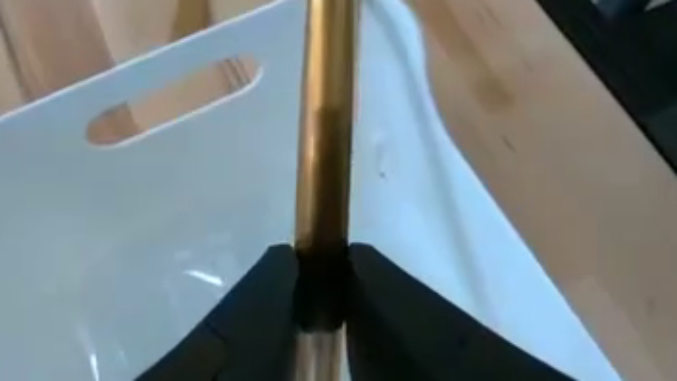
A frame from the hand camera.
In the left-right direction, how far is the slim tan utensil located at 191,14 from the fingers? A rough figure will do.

left by 5 cm

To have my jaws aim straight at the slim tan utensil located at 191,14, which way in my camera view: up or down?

up

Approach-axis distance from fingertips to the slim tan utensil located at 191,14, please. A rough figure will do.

18 cm

